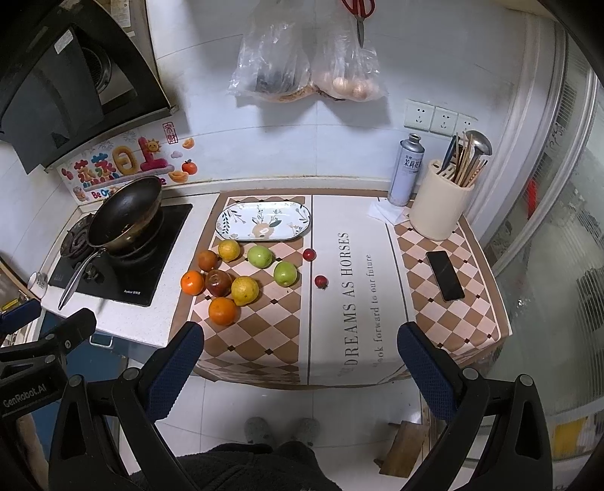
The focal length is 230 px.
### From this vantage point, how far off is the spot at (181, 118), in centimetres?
56.9 centimetres

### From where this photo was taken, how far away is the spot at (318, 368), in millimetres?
464 millimetres

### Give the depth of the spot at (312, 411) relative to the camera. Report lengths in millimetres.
989 millimetres

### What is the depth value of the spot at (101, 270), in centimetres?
59.4 centimetres

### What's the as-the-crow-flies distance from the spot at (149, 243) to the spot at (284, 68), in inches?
24.8 inches

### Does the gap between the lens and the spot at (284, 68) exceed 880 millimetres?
No

